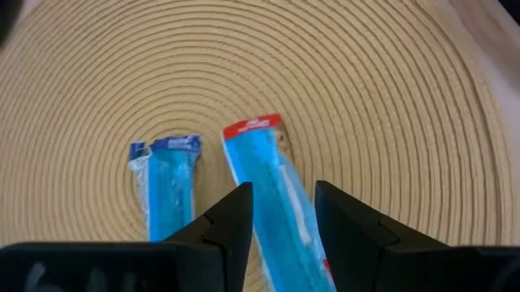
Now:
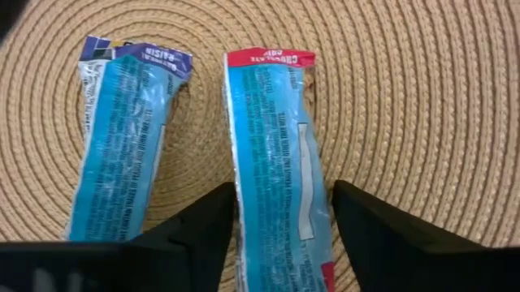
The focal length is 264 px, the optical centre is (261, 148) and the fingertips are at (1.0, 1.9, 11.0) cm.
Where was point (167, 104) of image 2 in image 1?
[190, 173]
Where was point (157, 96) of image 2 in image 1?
[183, 170]
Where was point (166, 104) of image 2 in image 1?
[190, 173]
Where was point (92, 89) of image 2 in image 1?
[142, 177]
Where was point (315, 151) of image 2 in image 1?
[298, 180]
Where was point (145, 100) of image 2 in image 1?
[176, 175]
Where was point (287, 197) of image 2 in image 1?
[284, 216]
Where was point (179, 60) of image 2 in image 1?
[191, 141]
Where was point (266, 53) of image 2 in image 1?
[248, 123]
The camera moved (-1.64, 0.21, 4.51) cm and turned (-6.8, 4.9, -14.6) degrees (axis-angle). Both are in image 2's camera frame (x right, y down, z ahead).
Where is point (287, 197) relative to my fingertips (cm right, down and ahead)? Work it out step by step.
In image 1: (284, 216)
Lens distortion: small
With the camera's turn undone = (284, 216) rotated by (6.8, -4.9, 14.6) degrees = (248, 184)
Parallax in x = 248 - 287 = -39 px
Pixels from centre = 248 - 261 = -13 px
Depth = (focal length * move right - pixels from centre * move ahead) / parallax = (264 * (-1.64) - (-13) * 4.51) / (-39) = (-432.96 - (-58.63)) / (-39) = -374.33 / (-39) = 9.6 cm
Right of the camera = (x - centre x) * depth / focal length = (287 - 261) * 9.6 / 264 = 0.9 cm
Down from the camera = (y - centre y) * depth / focal length = (197 - 148) * 9.6 / 264 = 1.8 cm
From the fingertips = (right, down, depth) - fingertips = (0.9, 1.8, 9.6) - (1.0, 1.9, 11.0) = (-0.1, -0.1, -1.4) cm
Between the fingers? yes
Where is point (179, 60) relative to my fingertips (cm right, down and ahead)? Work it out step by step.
In image 1: (191, 141)
Lens distortion: small
With the camera's turn undone = (191, 141) rotated by (6.8, -4.9, 14.6) degrees = (174, 88)
Parallax in y = 88 - 60 = 28 px
Pixels from centre = 88 - 148 = -60 px
Depth = (focal length * move down - pixels from centre * move ahead) / parallax = (264 * 0.21 - (-60) * 4.51) / 28 = (55.44 - (-270.6)) / 28 = 326.04 / 28 = 11.6 cm
Right of the camera = (x - centre x) * depth / focal length = (179 - 261) * 11.6 / 264 = -3.6 cm
Down from the camera = (y - centre y) * depth / focal length = (60 - 148) * 11.6 / 264 = -3.9 cm
From the fingertips = (right, down, depth) - fingertips = (-3.6, -3.9, 11.6) - (1.0, 1.9, 11.0) = (-4.6, -5.8, 0.6) cm
Between the fingers? no
